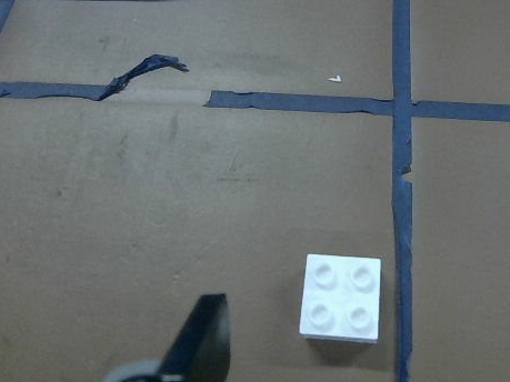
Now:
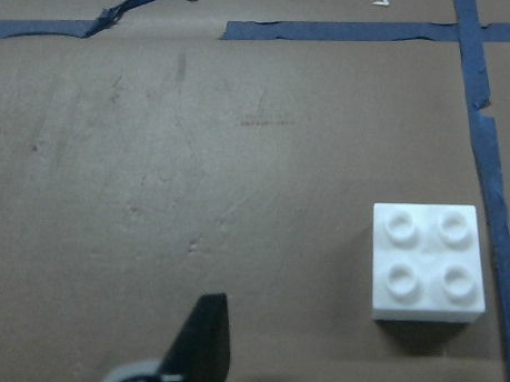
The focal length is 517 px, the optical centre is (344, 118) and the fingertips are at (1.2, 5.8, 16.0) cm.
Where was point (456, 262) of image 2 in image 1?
[360, 302]
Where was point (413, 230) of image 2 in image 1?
[333, 277]
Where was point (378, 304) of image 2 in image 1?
[303, 330]
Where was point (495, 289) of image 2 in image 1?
[394, 319]
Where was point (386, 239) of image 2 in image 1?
[313, 282]
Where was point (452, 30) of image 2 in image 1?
[389, 105]
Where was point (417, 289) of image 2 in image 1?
[331, 320]
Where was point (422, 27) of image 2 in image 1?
[365, 101]
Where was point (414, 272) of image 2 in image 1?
[330, 308]
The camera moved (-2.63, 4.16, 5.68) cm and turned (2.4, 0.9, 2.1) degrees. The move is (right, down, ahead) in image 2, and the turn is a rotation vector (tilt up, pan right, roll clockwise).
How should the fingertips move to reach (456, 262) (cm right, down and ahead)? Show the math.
Same point in image 1: (360, 302)
Lens distortion: small
Without the rotation = (360, 302) rotated by (-2.4, -0.9, -2.1) degrees = (359, 326)
Shift in x = 359 - 456 = -97 px
Pixels from centre = 359 - 344 = 15 px
Depth = (focal length * move right - pixels from centre * move ahead) / shift = (517 * (-2.63) - 15 * 5.68) / (-97) = (-1359.71 - 85.2) / (-97) = -1444.91 / (-97) = 14.9 cm
Right of the camera = (x - centre x) * depth / focal length = (456 - 344) * 14.9 / 517 = 3.2 cm
Down from the camera = (y - centre y) * depth / focal length = (262 - 118) * 14.9 / 517 = 4.2 cm
From the fingertips = (right, down, depth) - fingertips = (3.2, 4.2, 14.9) - (1.2, 5.8, 16.0) = (2.0, -1.6, -1.1) cm
Would closing now pinch that exact spot? maybe
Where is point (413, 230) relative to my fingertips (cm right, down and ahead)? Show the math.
Same point in image 1: (333, 277)
Lens distortion: small
Without the rotation = (333, 277) rotated by (-2.4, -0.9, -2.1) degrees = (331, 302)
Shift in x = 331 - 413 = -82 px
Pixels from centre = 331 - 344 = -13 px
Depth = (focal length * move right - pixels from centre * move ahead) / shift = (517 * (-2.63) - (-13) * 5.68) / (-82) = (-1359.71 - (-73.84)) / (-82) = -1285.87 / (-82) = 15.7 cm
Right of the camera = (x - centre x) * depth / focal length = (413 - 344) * 15.7 / 517 = 2.1 cm
Down from the camera = (y - centre y) * depth / focal length = (230 - 118) * 15.7 / 517 = 3.4 cm
From the fingertips = (right, down, depth) - fingertips = (2.1, 3.4, 15.7) - (1.2, 5.8, 16.0) = (0.9, -2.4, -0.3) cm
Would closing now pinch that exact spot? no
